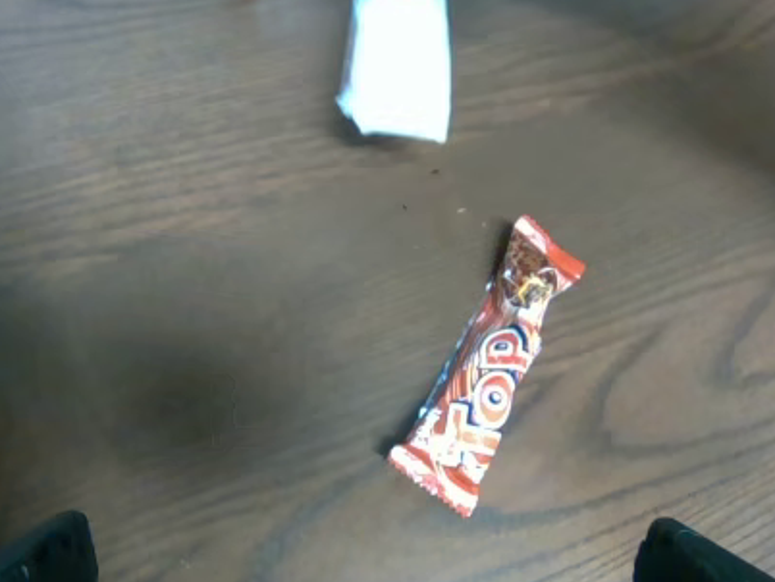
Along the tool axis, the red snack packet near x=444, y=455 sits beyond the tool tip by 8 inches.
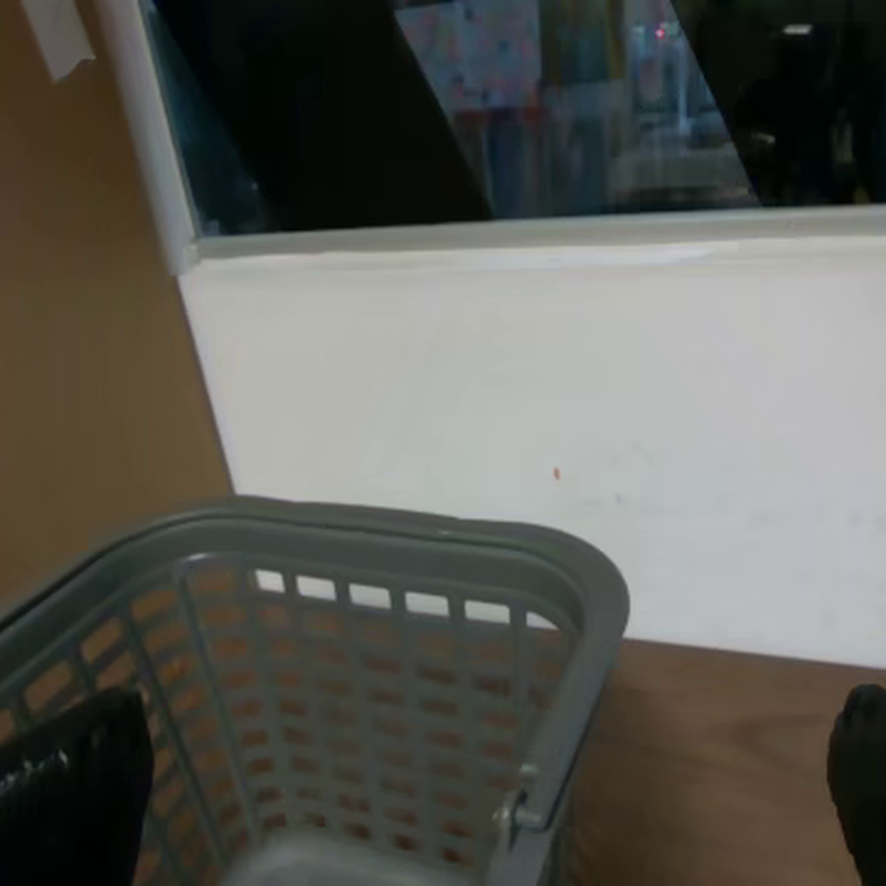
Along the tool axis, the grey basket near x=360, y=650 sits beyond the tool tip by 11 inches.
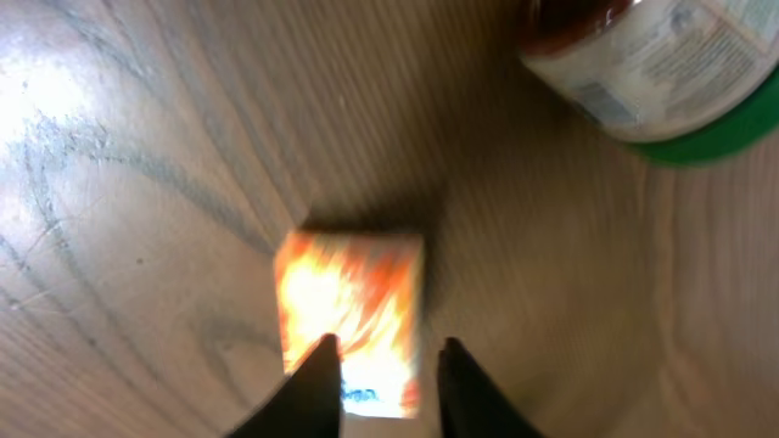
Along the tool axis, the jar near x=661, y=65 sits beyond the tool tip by 2 inches.
